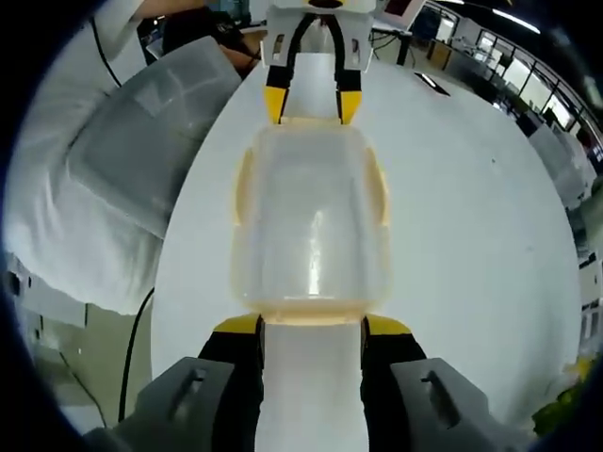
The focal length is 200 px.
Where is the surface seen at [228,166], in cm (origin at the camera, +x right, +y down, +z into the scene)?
(-11.1, -8.7, 25.1)

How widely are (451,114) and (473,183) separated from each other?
0.250 meters

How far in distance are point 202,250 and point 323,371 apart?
17.9 centimetres

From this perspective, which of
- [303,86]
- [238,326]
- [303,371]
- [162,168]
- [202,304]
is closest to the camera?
[238,326]

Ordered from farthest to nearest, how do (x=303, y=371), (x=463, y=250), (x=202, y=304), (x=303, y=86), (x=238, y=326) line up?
(x=303, y=86) → (x=463, y=250) → (x=202, y=304) → (x=303, y=371) → (x=238, y=326)

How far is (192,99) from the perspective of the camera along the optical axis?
27.8 cm

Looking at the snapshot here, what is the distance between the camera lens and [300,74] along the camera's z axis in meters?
0.386

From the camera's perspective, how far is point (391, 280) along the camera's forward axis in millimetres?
189

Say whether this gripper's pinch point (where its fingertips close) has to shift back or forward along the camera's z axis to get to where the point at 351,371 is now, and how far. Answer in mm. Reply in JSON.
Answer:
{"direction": "forward", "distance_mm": 24}

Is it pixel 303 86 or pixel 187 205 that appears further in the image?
pixel 303 86

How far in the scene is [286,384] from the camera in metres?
0.146

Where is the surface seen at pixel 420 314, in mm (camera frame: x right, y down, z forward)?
(118, 90, 173)

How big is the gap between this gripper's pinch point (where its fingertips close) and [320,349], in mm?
67

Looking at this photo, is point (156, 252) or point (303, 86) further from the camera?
point (303, 86)

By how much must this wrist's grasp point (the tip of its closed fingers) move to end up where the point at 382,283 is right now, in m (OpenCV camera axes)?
(0.063, 0.000, 0.059)

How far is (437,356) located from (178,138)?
479mm

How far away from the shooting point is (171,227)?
212mm

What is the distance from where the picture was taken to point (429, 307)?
175 mm

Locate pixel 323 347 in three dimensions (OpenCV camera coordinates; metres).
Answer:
(0.014, 0.110, 0.163)

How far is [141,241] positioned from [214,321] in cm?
14.1

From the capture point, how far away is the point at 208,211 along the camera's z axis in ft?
0.726

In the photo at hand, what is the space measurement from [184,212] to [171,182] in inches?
2.69

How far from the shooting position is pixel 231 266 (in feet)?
0.631

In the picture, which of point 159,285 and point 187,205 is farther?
point 187,205

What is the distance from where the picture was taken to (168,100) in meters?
0.231

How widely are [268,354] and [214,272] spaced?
0.101m

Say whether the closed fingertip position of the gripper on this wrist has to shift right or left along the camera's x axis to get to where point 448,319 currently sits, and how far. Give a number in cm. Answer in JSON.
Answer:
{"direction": "right", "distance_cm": 14.7}
